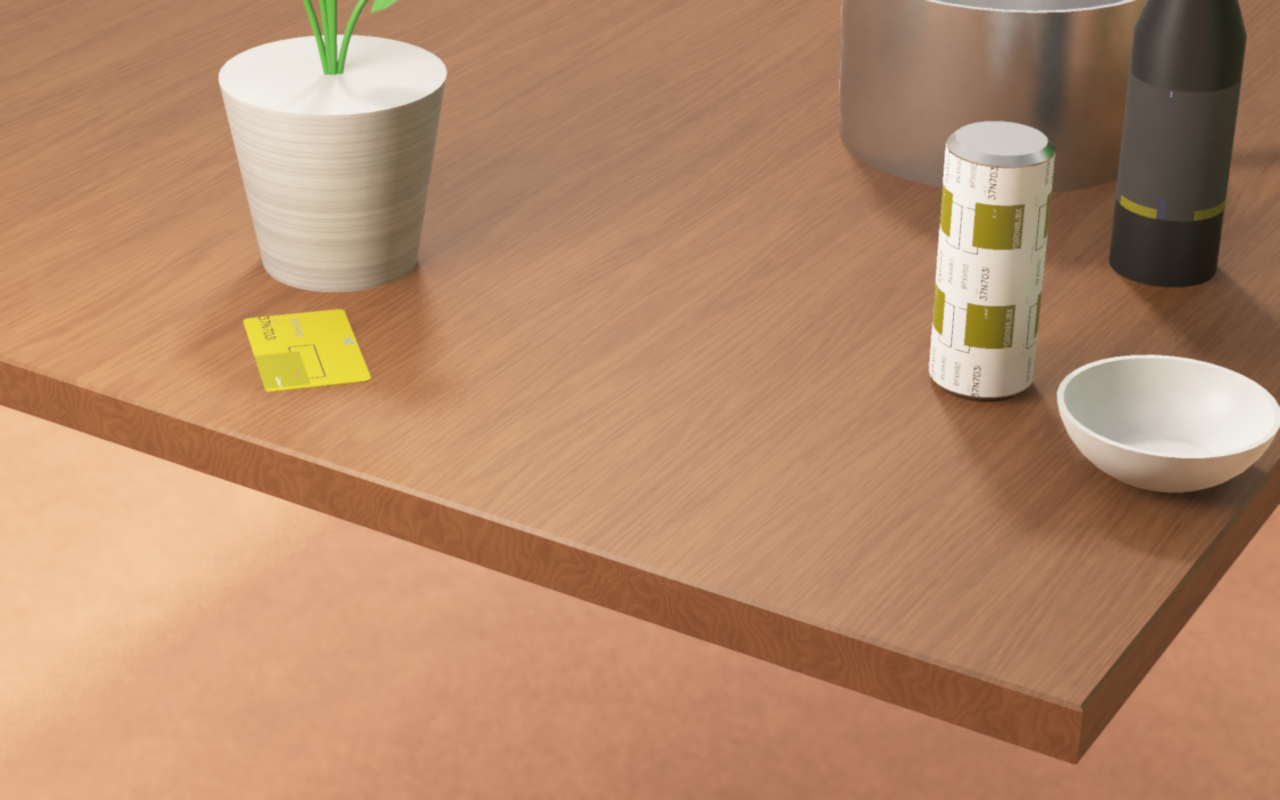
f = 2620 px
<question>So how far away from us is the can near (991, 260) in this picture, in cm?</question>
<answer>129 centimeters</answer>
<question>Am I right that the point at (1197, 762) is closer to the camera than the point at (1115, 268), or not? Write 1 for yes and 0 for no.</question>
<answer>0</answer>
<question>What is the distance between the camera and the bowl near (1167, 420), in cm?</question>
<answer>129 centimeters</answer>
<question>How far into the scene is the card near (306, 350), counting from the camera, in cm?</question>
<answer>136 centimeters</answer>
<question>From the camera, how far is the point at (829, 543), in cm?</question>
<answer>120 centimeters</answer>
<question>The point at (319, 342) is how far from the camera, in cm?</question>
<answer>137 centimeters</answer>
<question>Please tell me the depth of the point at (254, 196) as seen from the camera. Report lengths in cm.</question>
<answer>142 centimeters</answer>
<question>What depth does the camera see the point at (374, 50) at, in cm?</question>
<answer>145 centimeters</answer>
